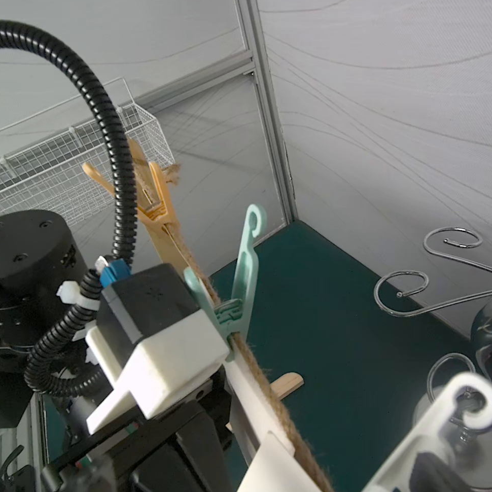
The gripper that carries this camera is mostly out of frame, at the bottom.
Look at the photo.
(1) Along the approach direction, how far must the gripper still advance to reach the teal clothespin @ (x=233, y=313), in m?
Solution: 0.064 m
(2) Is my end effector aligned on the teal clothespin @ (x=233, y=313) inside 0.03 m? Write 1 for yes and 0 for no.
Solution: 1
